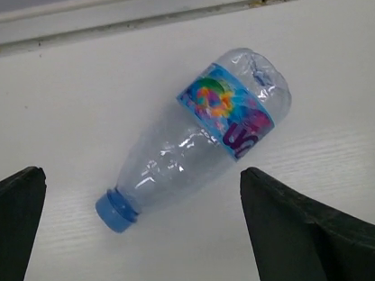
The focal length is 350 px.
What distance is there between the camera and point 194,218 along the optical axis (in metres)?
0.289

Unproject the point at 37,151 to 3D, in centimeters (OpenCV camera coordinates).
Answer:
(-12.6, 0.9, 28.6)

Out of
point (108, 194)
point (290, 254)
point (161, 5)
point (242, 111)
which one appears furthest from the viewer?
point (161, 5)

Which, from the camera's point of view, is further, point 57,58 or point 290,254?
point 57,58

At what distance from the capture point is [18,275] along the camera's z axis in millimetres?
117

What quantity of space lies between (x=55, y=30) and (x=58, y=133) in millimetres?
95

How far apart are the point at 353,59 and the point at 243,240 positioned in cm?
18.3

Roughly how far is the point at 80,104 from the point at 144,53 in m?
0.071

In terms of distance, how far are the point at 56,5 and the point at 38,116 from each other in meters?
0.103

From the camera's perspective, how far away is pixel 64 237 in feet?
0.915

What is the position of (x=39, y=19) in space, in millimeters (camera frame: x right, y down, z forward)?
(-133, -108, 303)

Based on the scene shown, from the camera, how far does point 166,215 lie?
28.7 centimetres

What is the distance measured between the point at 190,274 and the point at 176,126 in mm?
124

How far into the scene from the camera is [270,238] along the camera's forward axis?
11.4cm

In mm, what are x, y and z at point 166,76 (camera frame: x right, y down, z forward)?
(-19, -56, 303)

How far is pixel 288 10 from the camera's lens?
319 mm

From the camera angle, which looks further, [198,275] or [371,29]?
[371,29]

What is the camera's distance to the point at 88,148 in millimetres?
290

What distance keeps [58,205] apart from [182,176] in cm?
11.0

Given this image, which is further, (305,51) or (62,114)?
(305,51)

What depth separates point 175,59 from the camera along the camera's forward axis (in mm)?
305

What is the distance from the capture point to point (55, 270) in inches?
10.83

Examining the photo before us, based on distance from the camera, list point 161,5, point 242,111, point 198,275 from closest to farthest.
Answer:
point 242,111 < point 198,275 < point 161,5
